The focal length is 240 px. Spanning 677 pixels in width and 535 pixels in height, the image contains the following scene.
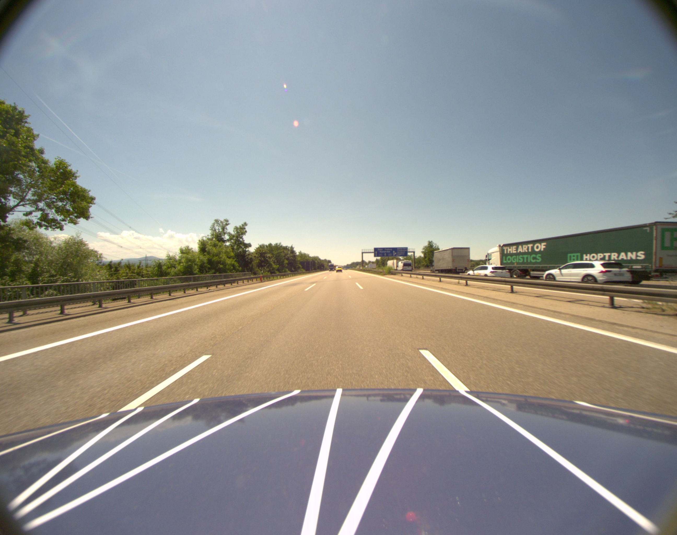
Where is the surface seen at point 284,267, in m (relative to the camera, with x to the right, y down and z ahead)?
(-13.44, -0.61, 57.42)

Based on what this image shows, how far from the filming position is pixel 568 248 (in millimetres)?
19788

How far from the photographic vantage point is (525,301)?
9.13 m

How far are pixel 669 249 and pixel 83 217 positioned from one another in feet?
119

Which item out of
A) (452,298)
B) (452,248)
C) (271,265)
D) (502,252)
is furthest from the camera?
(271,265)

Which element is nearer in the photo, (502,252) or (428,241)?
(502,252)

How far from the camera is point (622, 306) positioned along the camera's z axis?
7476 mm

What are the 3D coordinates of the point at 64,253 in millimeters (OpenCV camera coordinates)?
(-20075, -1222, 17328)

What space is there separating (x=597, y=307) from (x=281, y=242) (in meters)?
55.0

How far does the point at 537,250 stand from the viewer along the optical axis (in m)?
23.0

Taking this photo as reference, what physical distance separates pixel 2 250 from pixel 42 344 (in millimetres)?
15080

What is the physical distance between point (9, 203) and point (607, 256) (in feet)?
130

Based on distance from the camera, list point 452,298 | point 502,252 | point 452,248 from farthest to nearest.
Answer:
point 452,248 > point 502,252 > point 452,298

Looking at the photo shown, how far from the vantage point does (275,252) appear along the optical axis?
5726cm

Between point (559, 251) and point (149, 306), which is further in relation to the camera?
point (559, 251)

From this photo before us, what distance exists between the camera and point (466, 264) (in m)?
30.1

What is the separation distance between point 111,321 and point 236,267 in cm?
2476

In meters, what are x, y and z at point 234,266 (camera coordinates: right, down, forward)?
(-14.19, -0.43, 32.05)

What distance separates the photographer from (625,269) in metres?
13.0

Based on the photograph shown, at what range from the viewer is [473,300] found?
1032 cm

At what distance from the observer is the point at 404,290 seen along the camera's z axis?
48.9ft

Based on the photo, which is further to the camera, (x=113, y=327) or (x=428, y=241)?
(x=428, y=241)

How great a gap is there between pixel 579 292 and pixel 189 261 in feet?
92.5
